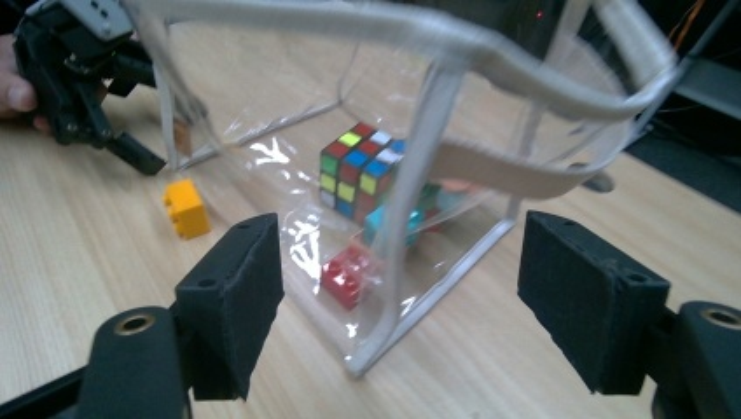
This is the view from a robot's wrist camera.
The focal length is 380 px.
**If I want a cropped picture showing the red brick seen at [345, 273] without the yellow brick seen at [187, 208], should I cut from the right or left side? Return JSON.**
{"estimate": "left"}

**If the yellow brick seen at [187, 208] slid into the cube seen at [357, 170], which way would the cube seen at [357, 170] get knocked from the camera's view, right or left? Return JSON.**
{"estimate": "right"}

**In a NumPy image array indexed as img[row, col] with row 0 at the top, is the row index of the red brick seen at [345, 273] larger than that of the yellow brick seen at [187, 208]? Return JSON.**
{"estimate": "yes"}

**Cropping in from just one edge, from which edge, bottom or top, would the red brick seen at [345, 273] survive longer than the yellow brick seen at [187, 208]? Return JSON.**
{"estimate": "top"}

